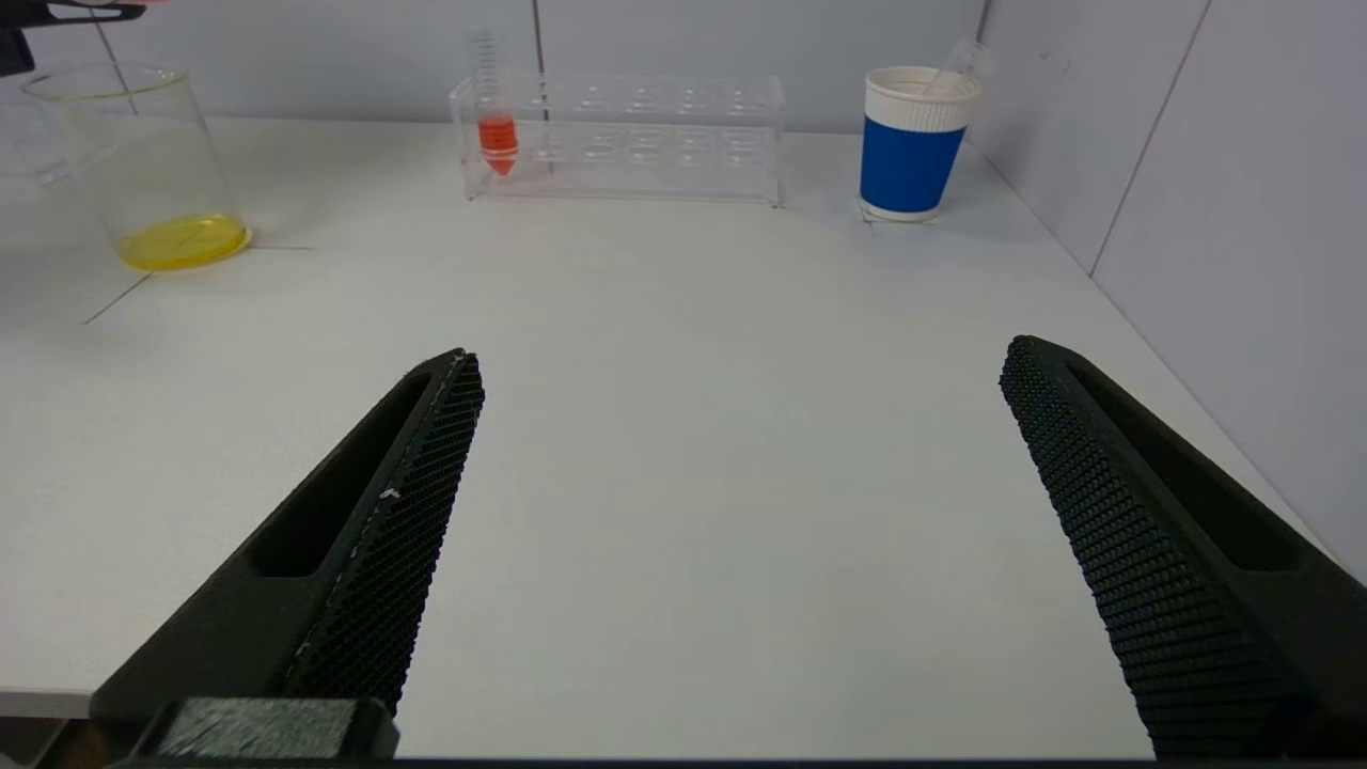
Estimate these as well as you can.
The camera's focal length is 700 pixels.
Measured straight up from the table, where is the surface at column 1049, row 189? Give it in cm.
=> 2.2 cm
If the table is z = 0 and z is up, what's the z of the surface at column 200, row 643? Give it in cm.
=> 15.2 cm
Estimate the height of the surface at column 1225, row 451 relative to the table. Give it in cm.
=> 0.0 cm
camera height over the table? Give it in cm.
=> 21.6 cm
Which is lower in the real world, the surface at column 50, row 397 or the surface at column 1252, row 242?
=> the surface at column 50, row 397
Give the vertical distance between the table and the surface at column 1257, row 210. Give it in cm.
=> 8.8 cm
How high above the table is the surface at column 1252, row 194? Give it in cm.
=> 9.3 cm
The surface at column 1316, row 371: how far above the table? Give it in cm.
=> 5.0 cm
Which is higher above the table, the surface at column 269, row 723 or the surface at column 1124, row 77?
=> the surface at column 269, row 723
